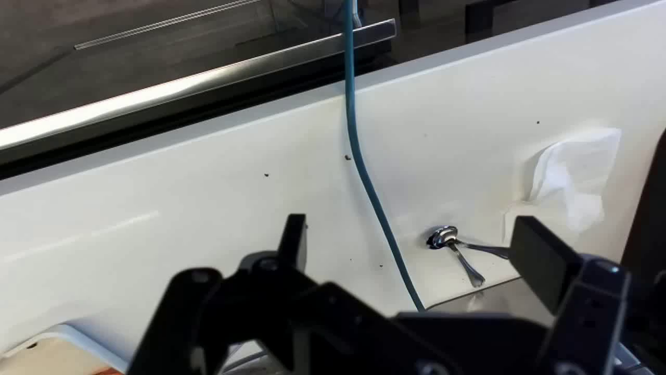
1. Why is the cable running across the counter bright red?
It isn't red; it's blue-green.
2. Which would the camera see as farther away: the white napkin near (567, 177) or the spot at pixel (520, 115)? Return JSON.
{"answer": "white napkin near (567, 177)"}
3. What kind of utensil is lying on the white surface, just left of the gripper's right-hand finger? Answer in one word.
Spoon
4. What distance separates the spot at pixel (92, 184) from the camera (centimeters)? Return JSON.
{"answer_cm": 35.5}
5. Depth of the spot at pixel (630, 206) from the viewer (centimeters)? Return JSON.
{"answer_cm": 58.2}
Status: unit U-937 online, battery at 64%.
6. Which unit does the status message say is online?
The status message says unit U-937 is online.
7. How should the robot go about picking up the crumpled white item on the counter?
Pinch it gently by a raised fold, since it looks thin and soft.
